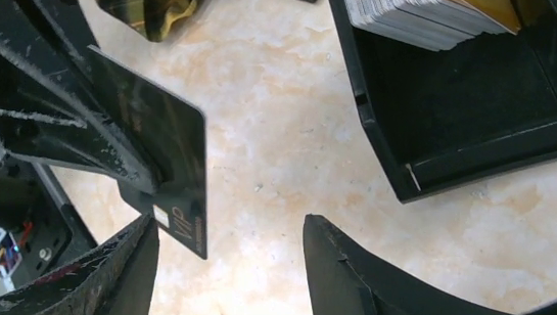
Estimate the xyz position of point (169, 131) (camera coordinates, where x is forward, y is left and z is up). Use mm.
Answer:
(146, 37, 9)

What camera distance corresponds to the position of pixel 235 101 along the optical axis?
0.425 metres

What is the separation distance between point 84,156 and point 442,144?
24.4cm

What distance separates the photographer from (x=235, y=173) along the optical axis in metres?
0.402

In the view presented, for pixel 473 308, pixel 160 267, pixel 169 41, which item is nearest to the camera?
pixel 473 308

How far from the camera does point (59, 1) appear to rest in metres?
0.160

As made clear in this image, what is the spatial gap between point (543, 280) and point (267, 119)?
23.8cm

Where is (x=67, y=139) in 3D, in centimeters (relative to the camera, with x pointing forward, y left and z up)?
(18.0, 8.9, 0.8)

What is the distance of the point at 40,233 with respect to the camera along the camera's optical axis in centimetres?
49.1

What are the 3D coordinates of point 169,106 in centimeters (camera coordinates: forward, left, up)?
(13.9, 3.5, 1.6)

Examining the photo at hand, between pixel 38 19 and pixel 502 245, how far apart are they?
28.8 cm

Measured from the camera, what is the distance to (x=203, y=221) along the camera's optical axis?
16.3 cm

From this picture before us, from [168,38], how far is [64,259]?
274 millimetres

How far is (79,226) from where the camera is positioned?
0.479 m

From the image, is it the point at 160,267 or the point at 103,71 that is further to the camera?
the point at 160,267

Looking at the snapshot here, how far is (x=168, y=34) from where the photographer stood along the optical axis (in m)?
0.498

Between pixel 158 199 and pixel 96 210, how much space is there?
34.0 cm

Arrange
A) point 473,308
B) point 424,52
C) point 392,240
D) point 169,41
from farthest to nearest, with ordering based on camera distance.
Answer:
point 169,41 → point 424,52 → point 392,240 → point 473,308

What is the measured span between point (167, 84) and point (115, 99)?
33.4 centimetres

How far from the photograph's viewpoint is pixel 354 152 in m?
0.355

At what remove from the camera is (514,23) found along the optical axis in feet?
1.040

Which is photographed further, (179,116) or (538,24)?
(538,24)

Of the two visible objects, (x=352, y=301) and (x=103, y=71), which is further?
(x=103, y=71)
